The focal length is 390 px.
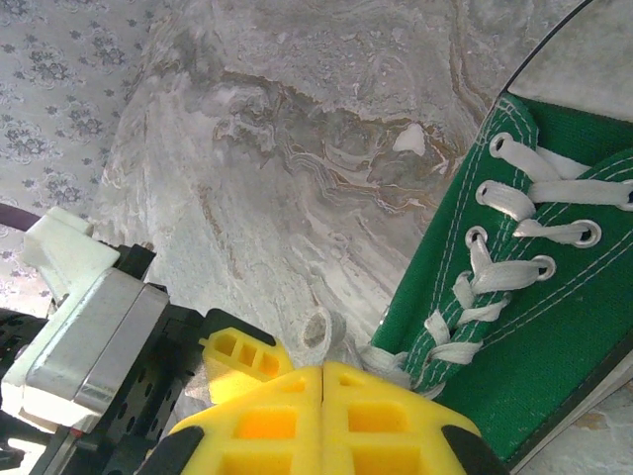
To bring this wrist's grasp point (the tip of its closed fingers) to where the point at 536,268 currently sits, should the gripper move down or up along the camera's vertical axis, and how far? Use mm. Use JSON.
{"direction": "up", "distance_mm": 25}

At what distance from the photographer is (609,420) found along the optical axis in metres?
0.14

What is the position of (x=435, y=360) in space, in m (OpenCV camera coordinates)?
(0.038, 0.040, 0.125)

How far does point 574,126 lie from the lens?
0.13 metres

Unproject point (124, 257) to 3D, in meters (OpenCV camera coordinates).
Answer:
(-0.067, 0.007, 0.134)

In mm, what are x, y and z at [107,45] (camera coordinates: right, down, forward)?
(-326, -299, 592)

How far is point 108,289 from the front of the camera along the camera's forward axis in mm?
122

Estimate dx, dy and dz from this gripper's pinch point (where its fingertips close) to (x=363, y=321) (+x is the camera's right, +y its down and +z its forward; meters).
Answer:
(0.024, 0.011, 0.123)

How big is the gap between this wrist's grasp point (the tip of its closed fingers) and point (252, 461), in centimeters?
3.6

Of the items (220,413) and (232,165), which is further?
(232,165)

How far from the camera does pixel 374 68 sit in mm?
248

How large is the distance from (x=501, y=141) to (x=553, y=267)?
50mm

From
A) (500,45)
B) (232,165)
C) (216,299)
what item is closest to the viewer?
(500,45)

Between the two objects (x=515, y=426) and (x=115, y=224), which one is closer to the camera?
(x=515, y=426)

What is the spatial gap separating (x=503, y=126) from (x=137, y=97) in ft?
1.79

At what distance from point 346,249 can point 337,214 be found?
0.082 ft

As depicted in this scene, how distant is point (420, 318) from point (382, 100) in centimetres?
14.4

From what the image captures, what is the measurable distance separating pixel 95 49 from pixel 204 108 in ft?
1.07

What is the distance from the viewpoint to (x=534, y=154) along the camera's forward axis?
0.428 ft

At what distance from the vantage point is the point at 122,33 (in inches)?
23.64

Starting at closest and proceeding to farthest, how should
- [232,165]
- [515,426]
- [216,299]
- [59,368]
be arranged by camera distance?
[59,368], [515,426], [216,299], [232,165]

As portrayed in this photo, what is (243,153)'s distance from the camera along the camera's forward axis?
33.2cm

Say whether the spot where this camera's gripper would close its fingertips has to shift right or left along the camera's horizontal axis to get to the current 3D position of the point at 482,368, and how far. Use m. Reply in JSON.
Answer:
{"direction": "right", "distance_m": 0.058}

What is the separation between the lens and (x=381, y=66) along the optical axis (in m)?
0.24

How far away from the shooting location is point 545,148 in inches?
5.19

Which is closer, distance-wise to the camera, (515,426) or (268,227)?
(515,426)

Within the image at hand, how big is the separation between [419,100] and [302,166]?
0.310 ft
